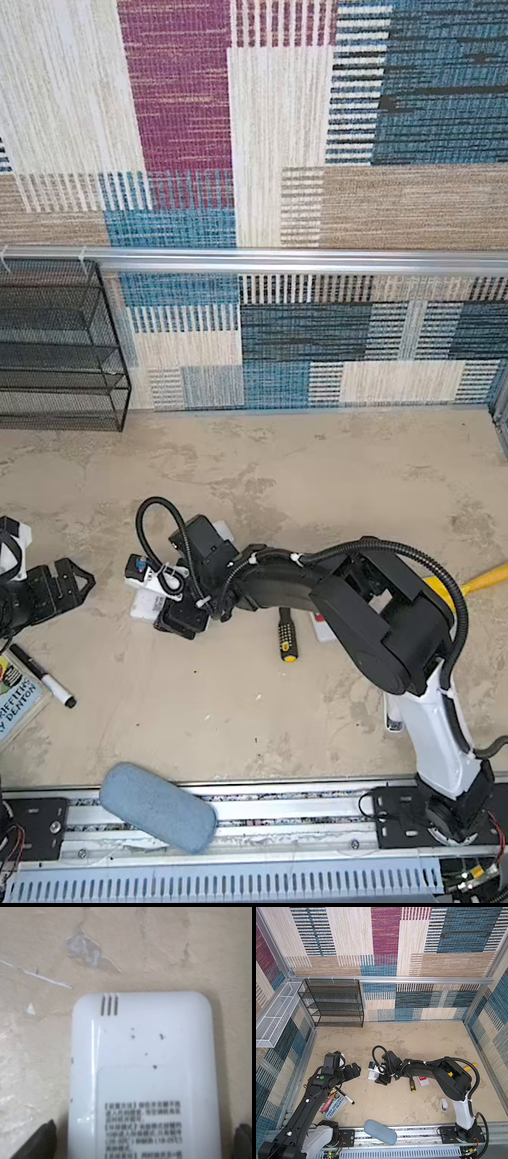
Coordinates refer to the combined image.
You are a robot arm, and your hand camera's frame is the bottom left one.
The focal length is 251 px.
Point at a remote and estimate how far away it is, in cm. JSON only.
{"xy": [141, 1089], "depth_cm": 8.9}
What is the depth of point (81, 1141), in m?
0.084
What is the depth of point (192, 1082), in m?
0.090
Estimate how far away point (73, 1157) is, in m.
0.084
